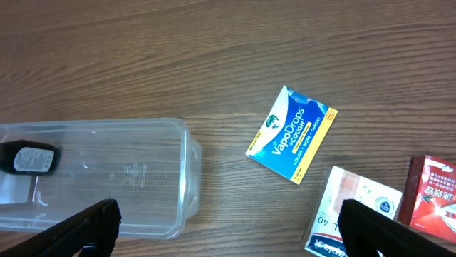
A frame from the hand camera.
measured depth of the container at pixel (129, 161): 38 centimeters
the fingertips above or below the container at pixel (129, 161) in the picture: below
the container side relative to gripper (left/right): left
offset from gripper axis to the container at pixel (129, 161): left: 16 centimeters and down: 14 centimeters
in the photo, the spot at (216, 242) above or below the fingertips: below
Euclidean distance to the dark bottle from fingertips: 39 centimeters
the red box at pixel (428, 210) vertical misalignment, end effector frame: down: 13 centimeters
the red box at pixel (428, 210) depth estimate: 26 centimeters
